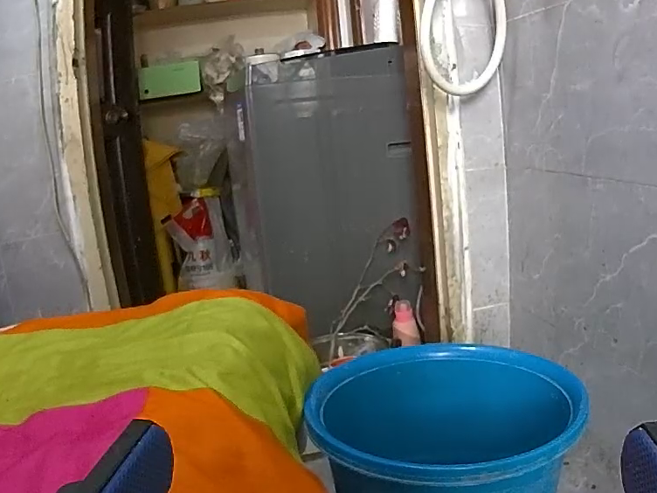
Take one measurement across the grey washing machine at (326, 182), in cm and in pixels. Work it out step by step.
True size ~ 73.8 cm
Edge pixels: (311, 54), (346, 341)
Apparent size = sqrt((346 - 311)**2 + (341 - 54)**2) = 289 px
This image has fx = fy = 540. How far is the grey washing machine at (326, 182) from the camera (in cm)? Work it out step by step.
Distance = focal length * true size / apparent size = 540 * 73.8 / 289 = 137.9 cm
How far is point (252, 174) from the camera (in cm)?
129.6
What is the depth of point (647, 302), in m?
0.731
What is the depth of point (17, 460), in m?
0.261
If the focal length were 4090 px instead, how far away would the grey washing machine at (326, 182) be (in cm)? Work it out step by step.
Distance = focal length * true size / apparent size = 4090 * 73.8 / 289 = 1044.4 cm
